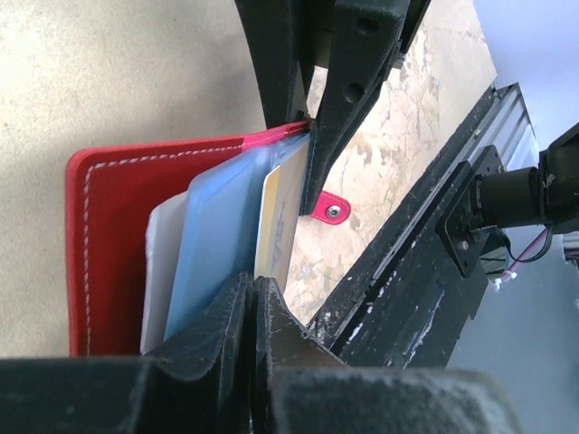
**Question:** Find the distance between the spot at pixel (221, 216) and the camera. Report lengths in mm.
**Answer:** 105 mm.

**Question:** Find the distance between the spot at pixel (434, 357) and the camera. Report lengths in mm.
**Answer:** 356 mm.

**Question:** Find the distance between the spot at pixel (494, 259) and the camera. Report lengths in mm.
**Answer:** 454 mm.

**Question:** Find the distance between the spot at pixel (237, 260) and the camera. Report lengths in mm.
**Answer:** 128 mm.

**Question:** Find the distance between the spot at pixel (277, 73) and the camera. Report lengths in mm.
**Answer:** 156 mm.

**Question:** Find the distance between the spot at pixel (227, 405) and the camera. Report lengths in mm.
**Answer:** 65 mm.

